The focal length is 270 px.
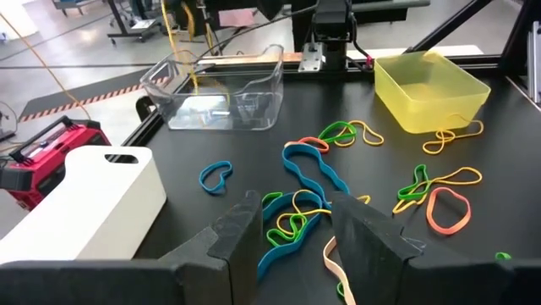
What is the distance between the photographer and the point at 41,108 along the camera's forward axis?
2.728 metres

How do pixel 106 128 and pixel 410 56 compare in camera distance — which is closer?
pixel 410 56

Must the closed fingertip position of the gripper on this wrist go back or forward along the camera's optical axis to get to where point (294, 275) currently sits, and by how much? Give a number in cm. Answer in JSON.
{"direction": "forward", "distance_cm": 19.1}

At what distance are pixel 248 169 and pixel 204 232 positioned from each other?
37.0cm

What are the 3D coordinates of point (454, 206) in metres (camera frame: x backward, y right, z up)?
(-0.343, 0.229, -0.064)

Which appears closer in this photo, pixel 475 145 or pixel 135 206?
pixel 135 206

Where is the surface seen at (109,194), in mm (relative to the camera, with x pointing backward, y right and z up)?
(-422, -254, -61)

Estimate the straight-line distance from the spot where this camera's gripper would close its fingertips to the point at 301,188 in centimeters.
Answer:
29.0

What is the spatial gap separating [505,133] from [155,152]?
0.595 m

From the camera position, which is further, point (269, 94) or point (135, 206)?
point (269, 94)

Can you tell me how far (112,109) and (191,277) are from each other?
2913 mm

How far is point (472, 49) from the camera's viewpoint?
0.668 metres

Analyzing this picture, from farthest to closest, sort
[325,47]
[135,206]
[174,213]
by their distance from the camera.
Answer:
1. [325,47]
2. [174,213]
3. [135,206]

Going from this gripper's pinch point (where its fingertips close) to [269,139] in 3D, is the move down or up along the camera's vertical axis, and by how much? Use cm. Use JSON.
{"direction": "up", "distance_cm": 4.8}

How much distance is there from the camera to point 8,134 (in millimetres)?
2375

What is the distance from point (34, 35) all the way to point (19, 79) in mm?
1998

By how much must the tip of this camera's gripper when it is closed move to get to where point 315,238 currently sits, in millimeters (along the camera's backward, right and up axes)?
(-223, 42, -82)

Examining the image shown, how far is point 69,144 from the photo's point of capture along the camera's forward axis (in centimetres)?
146.1

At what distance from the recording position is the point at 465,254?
0.969 ft

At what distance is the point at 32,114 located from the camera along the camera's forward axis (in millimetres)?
2636

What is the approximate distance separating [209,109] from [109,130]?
2.131 metres

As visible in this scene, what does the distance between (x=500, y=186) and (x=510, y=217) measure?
0.166 ft

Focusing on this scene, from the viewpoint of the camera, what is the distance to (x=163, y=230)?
0.368 m

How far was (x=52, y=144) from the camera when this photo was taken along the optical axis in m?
1.447

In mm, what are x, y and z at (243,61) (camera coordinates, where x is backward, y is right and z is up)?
(-745, -81, 255)

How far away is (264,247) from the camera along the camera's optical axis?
0.330 m

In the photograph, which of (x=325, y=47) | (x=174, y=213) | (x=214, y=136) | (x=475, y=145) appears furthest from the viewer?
(x=325, y=47)
